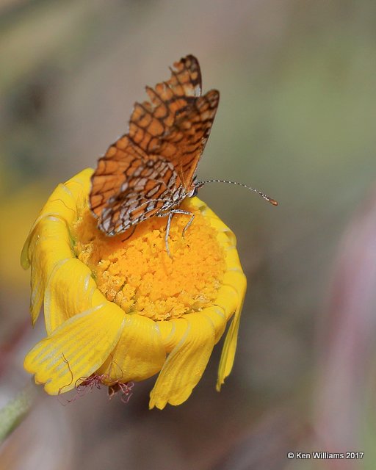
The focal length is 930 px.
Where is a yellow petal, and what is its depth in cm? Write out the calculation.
Position in the image: (233, 331)
Opposite edges: (218, 390), (237, 271)
Size in pixels = sqrt((237 - 218)**2 + (390 - 271)**2) = 121 px
Actual size ~ 1.3 cm
Depth = focal length * actual size / size in pixels = 930 * 1.3 / 121 = 10.0 cm
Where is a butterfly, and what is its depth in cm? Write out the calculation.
Position in the image: (156, 153)
Opposite edges: (111, 234), (199, 65)
Size in pixels = sqrt((199 - 111)**2 + (234 - 65)**2) = 191 px
Actual size ~ 1.8 cm
Depth = focal length * actual size / size in pixels = 930 * 1.8 / 191 = 8.8 cm
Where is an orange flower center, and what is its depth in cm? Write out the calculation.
Position in the image: (152, 264)
Opposite edges: (76, 252), (224, 272)
Size in pixels = sqrt((224 - 76)**2 + (272 - 252)**2) = 149 px
Actual size ~ 1.5 cm
Depth = focal length * actual size / size in pixels = 930 * 1.5 / 149 = 9.4 cm
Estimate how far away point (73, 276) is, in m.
0.091
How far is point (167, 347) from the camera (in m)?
0.092
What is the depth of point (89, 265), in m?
0.093
